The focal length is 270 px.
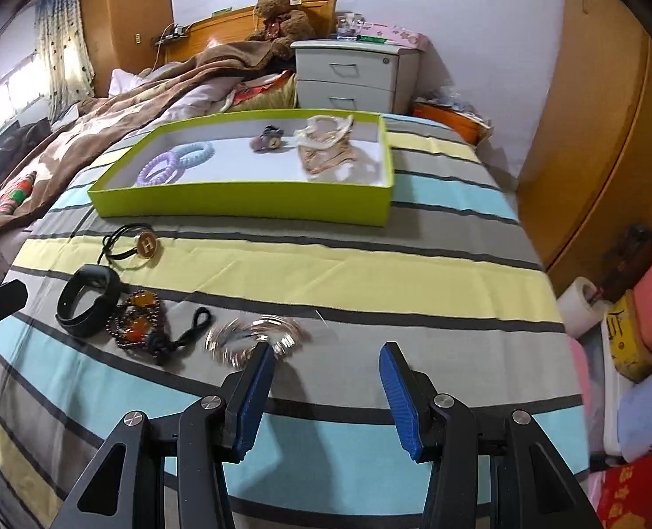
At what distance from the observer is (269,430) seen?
0.337ft

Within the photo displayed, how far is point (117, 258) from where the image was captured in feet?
0.52

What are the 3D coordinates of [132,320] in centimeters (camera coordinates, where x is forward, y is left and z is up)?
(13.0, 11.5, -3.2)

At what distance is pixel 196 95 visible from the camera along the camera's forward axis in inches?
25.05

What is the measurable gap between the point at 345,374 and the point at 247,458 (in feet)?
0.20

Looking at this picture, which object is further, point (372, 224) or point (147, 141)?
point (147, 141)

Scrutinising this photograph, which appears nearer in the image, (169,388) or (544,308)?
(169,388)

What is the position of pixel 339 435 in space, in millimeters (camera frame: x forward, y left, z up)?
(102, -6, -74)

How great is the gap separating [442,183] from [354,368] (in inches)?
7.36

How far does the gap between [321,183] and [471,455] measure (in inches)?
6.12

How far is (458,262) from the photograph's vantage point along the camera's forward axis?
6.48 inches

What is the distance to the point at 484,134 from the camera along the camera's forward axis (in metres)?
0.90

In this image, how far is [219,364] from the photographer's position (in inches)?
4.81

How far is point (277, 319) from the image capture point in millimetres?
140

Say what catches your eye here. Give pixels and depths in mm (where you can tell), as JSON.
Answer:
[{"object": "H-button hair tie", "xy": [143, 243]}, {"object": "small charm", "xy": [266, 141], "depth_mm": 246}, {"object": "black cord", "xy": [196, 328]}, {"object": "green tray", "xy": [242, 202], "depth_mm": 179}, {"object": "striped cloth", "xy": [371, 267], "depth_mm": 162}, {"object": "beige clip", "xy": [326, 155], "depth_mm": 201}]

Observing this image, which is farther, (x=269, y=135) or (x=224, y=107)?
(x=224, y=107)

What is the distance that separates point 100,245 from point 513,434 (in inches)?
11.41

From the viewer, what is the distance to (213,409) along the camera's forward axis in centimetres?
6.8
